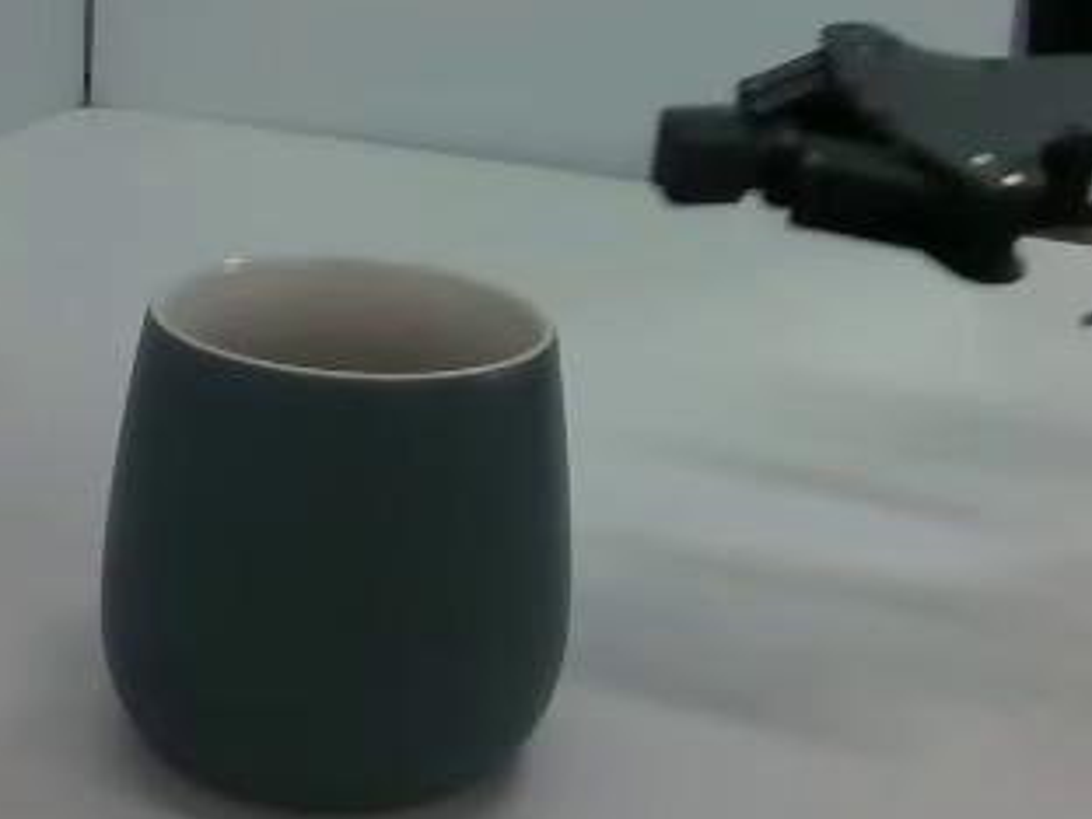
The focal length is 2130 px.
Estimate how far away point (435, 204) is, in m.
0.859
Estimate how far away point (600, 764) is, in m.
0.427
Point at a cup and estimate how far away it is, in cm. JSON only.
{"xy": [337, 526], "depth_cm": 39.0}
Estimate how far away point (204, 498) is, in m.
0.397
